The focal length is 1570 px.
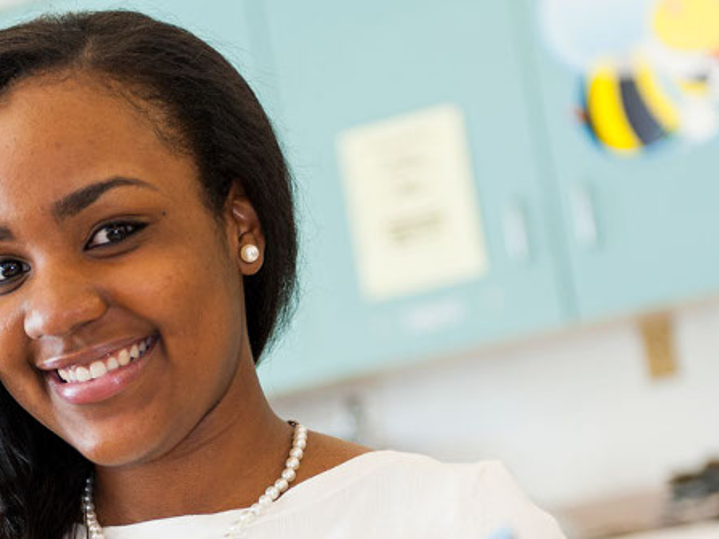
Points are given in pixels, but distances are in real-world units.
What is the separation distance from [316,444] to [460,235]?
1652mm

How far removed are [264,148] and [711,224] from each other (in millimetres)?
1634

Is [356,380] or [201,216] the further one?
[356,380]

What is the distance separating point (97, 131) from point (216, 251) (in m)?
0.10

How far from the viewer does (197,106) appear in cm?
95

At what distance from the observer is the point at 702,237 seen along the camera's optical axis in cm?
250

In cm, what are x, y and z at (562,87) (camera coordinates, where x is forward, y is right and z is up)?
(258, 33, 30)

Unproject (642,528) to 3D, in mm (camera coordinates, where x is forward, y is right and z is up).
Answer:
(2709, 481, -441)

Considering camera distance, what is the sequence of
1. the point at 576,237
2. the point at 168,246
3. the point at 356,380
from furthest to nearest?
the point at 356,380 → the point at 576,237 → the point at 168,246

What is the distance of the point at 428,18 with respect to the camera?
2.64 meters

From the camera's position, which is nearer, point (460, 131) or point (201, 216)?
point (201, 216)

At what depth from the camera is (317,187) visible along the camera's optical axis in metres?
2.71

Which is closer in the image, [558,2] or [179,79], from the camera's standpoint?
[179,79]

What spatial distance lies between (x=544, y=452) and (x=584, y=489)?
0.10 meters

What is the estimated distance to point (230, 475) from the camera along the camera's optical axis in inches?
38.1

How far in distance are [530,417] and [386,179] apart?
0.55m

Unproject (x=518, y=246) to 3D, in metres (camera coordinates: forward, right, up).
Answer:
(2.58, 0.26, 0.04)

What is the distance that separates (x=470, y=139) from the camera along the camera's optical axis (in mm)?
2632

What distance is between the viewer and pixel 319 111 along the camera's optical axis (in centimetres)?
271

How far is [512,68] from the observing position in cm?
260

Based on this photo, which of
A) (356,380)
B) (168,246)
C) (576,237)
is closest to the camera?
(168,246)

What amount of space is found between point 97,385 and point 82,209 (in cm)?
10

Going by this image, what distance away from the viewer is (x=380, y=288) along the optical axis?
2690 millimetres
